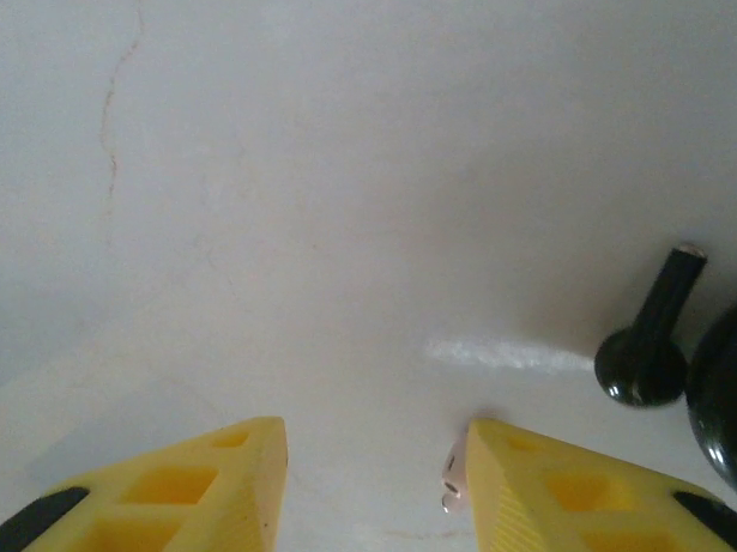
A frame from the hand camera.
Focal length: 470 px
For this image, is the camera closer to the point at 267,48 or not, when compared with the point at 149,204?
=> yes
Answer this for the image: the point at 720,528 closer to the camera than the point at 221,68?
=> yes
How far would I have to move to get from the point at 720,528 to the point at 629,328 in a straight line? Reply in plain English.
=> About 0.042 meters.
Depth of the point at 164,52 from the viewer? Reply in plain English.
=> About 0.119 meters from the camera.
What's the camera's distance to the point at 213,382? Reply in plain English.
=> Around 0.168 meters.
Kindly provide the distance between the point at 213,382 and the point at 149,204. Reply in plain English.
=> Somewhere around 0.066 meters.
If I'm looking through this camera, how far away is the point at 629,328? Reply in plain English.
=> It's roughly 0.092 meters from the lens.
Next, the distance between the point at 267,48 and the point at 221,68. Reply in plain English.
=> Approximately 0.015 meters.
